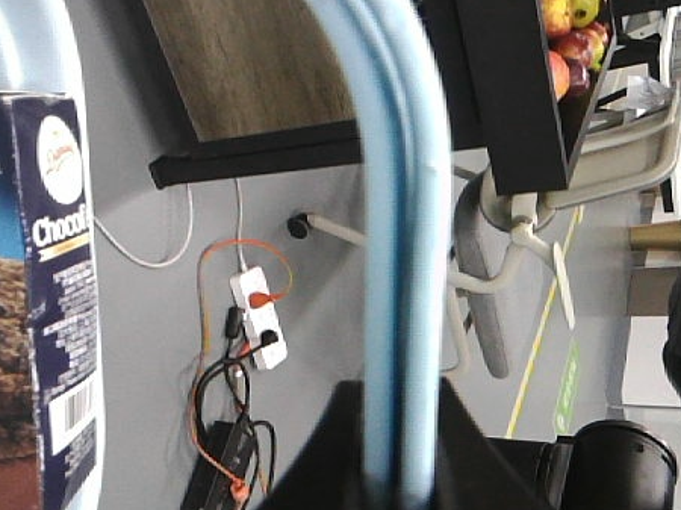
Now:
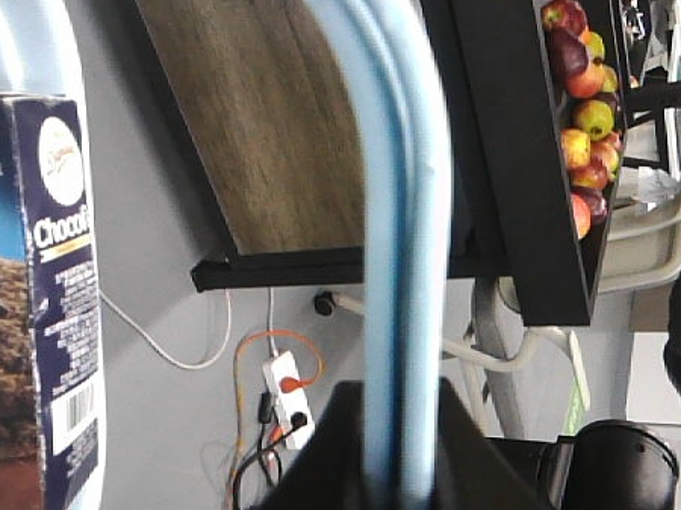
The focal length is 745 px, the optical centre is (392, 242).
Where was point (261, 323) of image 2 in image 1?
[228, 232]
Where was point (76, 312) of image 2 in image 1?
moved
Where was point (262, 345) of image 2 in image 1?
[229, 255]
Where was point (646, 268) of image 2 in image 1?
[634, 172]
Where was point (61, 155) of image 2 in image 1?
moved
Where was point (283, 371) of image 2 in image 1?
[252, 286]
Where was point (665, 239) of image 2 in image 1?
[654, 145]
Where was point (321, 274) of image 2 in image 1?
[286, 159]
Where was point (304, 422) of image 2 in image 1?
[275, 340]
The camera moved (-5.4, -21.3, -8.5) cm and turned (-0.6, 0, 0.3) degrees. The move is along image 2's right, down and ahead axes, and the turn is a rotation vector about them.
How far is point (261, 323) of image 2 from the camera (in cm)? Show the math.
In image 1: (228, 232)
Lens distortion: small
Without the rotation = (228, 232) rotated by (0.6, 0, -0.3) degrees = (228, 225)
Shift in y = 225 - 323 = -98 px
Pixels from centre = 225 - 242 = -17 px
Depth = (focal length · move down - pixels from centre · move ahead) / shift = (745 · (-21.3) - (-17) · (-8.5)) / (-98) = (-15868.5 - 144.5) / (-98) = -16013 / (-98) = 163.4 cm
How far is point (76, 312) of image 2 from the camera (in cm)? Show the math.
In image 1: it moved, so can't triangulate
Depth by eye ≈ 22.1 cm
